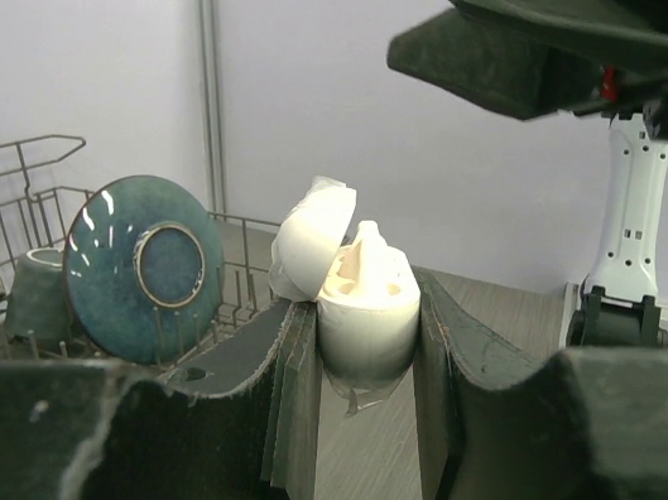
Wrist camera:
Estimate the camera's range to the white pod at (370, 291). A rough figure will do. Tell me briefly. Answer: 4 inches from the camera.
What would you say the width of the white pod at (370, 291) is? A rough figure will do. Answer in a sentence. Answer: It's about 1 inch across.
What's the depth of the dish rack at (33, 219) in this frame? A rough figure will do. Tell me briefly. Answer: Roughly 27 inches.
